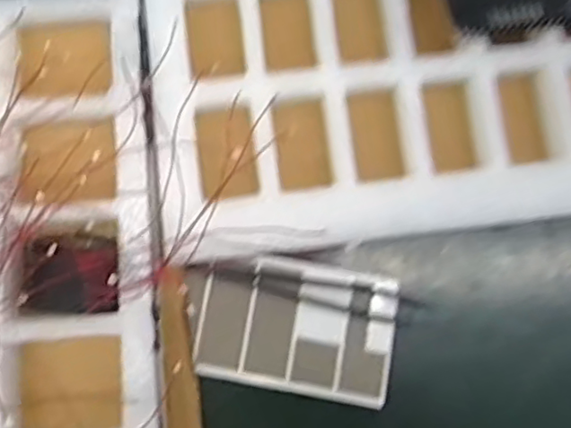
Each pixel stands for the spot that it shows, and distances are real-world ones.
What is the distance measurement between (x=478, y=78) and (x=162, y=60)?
0.482 feet

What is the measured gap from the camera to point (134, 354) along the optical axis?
266mm

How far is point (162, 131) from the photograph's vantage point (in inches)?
11.06

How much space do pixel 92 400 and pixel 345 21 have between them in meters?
0.219

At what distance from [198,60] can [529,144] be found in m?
0.169

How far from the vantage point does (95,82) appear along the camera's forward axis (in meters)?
0.288

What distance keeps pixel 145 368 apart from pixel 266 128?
116 millimetres

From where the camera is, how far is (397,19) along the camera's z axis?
0.302 metres

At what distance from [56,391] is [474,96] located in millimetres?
235

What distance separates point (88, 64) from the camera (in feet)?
0.954

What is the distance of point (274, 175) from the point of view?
28.8 centimetres

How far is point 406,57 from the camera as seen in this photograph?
0.298 m

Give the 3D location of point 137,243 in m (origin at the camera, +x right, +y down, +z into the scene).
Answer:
(-0.064, 0.012, 0.269)

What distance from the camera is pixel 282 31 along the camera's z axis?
0.308m

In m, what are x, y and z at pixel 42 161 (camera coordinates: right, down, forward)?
(-0.111, -0.024, 0.283)

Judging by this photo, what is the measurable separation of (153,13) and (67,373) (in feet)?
0.557

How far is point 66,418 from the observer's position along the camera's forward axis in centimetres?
28.4

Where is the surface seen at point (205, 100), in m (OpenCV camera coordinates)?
(-0.039, -0.054, 0.296)
